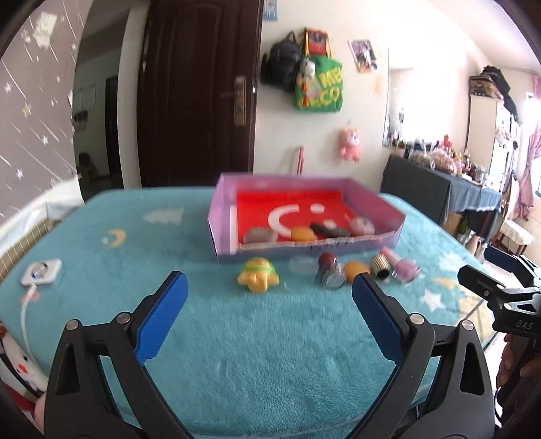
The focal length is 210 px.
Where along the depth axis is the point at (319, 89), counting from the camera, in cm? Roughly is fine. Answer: 104 centimeters
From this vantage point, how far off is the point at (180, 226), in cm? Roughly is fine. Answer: 36 centimeters
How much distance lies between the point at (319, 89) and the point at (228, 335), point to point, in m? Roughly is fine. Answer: 1.27 meters
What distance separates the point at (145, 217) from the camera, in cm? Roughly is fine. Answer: 38 centimeters
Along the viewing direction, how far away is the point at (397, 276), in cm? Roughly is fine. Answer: 26 centimeters
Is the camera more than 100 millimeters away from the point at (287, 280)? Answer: yes
